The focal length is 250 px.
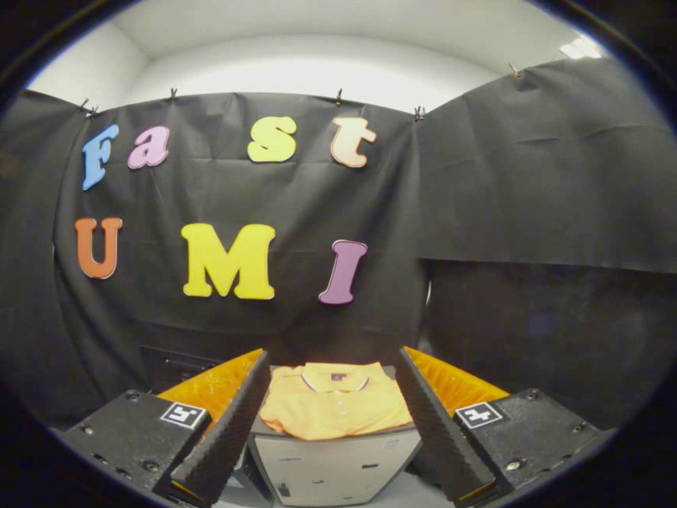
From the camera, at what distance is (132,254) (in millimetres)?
776

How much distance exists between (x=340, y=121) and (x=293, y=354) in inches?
45.87

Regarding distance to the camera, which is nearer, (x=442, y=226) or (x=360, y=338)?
(x=442, y=226)

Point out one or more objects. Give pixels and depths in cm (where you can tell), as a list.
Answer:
- folded orange polo shirt (333,410): 41.5 cm
- white box-like washing machine (334,469)

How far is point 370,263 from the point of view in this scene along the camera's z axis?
39.23 inches

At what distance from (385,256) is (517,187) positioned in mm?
588

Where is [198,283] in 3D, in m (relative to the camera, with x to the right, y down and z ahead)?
(-0.537, 0.130, 0.844)

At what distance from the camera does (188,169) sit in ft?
2.676

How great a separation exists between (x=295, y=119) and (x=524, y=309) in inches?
45.19

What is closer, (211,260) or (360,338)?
(211,260)

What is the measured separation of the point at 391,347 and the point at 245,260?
0.715 meters

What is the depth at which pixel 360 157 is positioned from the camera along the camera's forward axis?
97.1 cm

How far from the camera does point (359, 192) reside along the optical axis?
3.199 feet

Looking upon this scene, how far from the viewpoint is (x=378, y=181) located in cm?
97.6

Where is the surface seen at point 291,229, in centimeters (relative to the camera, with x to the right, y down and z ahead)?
(-17.2, -10.2, 91.3)

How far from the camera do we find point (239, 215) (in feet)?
2.868

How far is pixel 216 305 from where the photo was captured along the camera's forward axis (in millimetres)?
870
